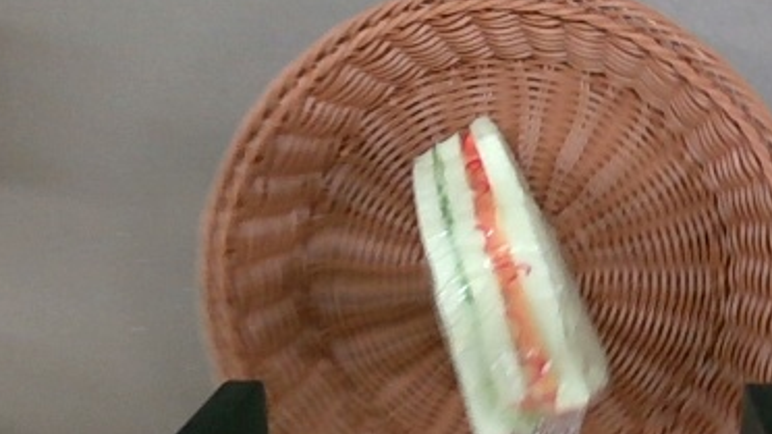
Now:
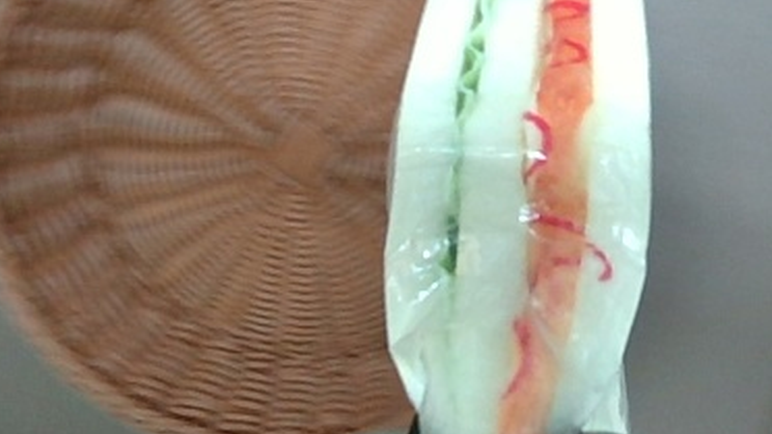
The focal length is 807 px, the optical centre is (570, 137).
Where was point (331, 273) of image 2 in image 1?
hidden
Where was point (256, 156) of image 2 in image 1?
hidden
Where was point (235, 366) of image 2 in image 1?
out of view
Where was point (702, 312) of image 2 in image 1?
out of view
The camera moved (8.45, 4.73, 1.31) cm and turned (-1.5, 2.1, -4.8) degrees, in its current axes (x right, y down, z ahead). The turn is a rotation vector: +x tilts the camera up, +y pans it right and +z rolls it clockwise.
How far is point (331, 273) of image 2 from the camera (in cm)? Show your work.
In image 1: hidden, so can't triangulate
Depth ≈ 41.3 cm
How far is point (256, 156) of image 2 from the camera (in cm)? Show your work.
In image 1: hidden, so can't triangulate
Depth ≈ 40.6 cm
